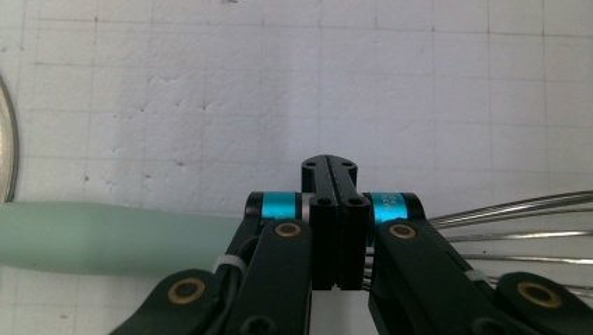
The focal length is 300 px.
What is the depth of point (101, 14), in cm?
12.8
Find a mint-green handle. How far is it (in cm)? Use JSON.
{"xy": [70, 237], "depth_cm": 11.2}
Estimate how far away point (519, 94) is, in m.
0.127
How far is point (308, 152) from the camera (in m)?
0.124
